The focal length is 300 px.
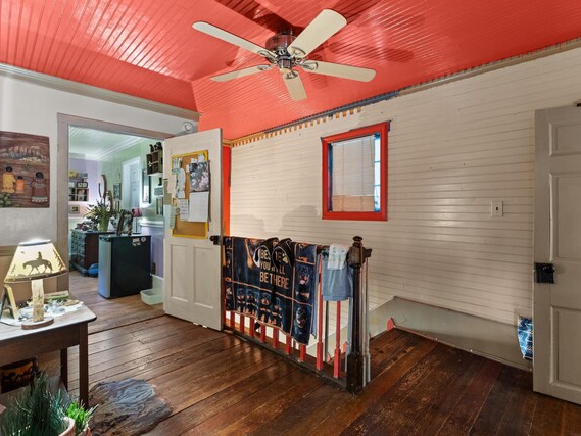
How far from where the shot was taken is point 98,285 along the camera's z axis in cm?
526

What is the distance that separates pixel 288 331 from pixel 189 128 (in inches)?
122

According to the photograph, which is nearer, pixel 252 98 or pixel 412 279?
pixel 412 279

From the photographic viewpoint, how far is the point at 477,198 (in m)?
2.75

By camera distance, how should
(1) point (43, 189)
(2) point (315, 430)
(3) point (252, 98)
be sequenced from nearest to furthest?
(2) point (315, 430) → (1) point (43, 189) → (3) point (252, 98)

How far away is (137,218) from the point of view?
5.81 m

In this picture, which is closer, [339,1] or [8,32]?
[339,1]

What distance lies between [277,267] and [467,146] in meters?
2.11

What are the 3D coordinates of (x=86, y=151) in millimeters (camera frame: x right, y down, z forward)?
(-4885, -1590, 7415)

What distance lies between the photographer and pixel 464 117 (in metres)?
2.85

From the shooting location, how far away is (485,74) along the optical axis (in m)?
2.73

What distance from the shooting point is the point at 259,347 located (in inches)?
114

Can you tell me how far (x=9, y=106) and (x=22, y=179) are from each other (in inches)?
27.2

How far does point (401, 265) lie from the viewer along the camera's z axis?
325cm

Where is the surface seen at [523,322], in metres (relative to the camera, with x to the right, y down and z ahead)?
(1.94, 0.87, 2.47)

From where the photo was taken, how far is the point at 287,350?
8.72ft

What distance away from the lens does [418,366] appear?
8.31 ft

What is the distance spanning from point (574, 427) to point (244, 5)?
342cm

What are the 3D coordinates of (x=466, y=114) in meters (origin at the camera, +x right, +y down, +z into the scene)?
(1.67, -0.98, 2.84)

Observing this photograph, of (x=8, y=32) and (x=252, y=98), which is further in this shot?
(x=252, y=98)

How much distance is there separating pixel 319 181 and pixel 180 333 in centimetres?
250

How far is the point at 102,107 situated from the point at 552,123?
14.2 feet

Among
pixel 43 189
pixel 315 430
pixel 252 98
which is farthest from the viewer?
pixel 252 98
